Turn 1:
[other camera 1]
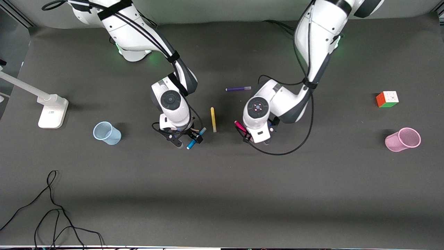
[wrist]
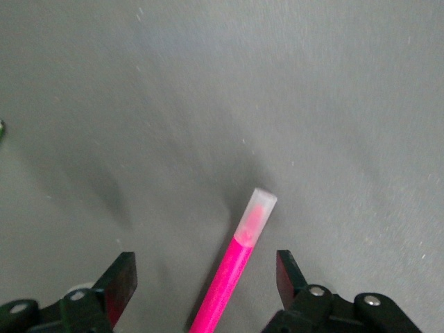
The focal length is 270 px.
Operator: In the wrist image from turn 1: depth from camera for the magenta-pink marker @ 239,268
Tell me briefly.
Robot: The magenta-pink marker @ 239,268 sits about 7.1 inches away.
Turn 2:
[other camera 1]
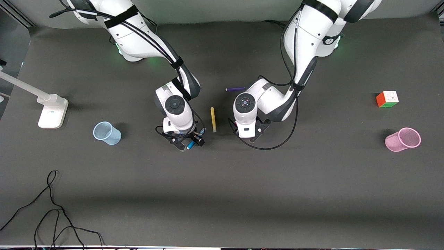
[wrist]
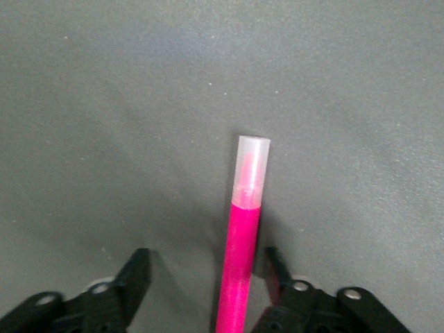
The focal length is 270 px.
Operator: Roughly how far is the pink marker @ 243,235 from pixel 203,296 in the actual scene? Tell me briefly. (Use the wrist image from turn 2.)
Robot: Somewhere around 2.0 inches.
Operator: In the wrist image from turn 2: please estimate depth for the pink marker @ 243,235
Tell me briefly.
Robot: I'd estimate 5.5 inches.
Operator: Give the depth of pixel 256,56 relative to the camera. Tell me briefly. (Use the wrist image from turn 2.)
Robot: Its depth is about 5.2 inches.
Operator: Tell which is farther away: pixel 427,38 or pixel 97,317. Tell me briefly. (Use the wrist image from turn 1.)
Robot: Pixel 427,38.
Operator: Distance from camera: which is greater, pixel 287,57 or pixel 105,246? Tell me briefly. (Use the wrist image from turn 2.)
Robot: Pixel 105,246 is further.
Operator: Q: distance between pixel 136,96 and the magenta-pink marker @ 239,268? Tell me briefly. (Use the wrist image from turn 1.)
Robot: Straight line: 5.2 inches.
